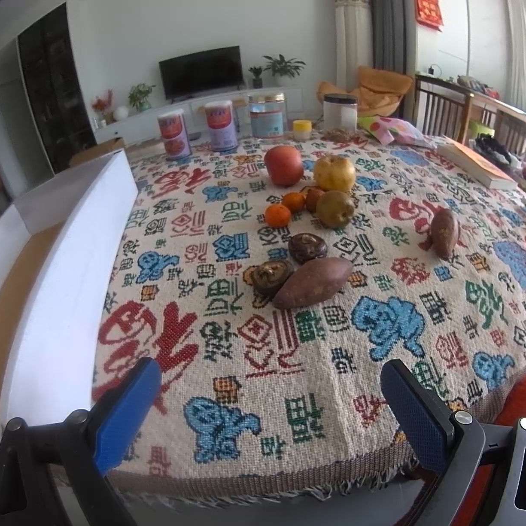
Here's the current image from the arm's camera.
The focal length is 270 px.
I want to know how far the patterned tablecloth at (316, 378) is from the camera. About 20.3 cm.
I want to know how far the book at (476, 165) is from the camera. About 43.2 cm.
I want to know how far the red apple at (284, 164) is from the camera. About 37.5 cm.
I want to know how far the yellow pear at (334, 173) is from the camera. About 36.1 cm.
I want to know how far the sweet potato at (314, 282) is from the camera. About 23.3 cm.
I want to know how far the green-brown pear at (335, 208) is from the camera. About 30.6 cm.
